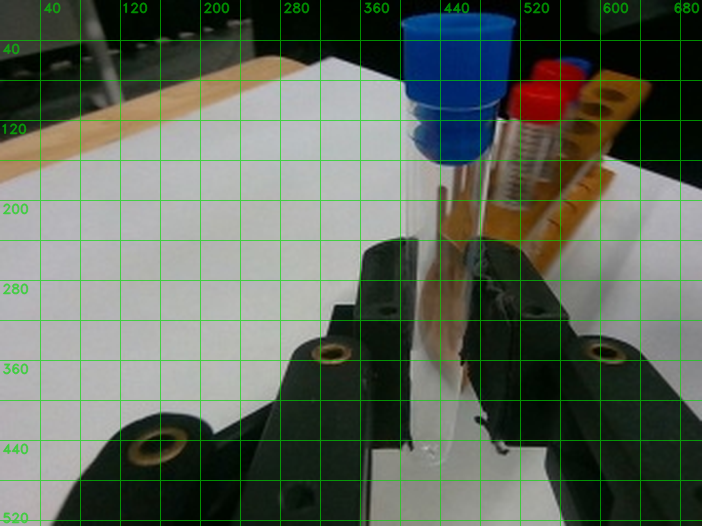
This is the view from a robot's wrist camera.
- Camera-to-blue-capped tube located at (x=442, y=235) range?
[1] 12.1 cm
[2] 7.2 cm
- [2] 7.2 cm
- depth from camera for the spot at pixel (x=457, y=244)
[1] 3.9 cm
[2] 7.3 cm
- [2] 7.3 cm
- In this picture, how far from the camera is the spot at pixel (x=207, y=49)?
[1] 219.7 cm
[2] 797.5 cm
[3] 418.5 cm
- [1] 219.7 cm
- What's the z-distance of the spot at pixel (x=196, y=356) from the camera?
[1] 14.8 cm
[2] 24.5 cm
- [2] 24.5 cm
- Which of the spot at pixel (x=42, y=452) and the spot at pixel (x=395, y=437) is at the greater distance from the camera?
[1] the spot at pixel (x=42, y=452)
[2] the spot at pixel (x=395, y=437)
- [1] the spot at pixel (x=42, y=452)
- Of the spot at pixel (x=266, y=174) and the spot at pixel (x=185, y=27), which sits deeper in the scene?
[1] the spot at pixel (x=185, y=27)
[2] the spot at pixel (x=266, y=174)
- [1] the spot at pixel (x=185, y=27)
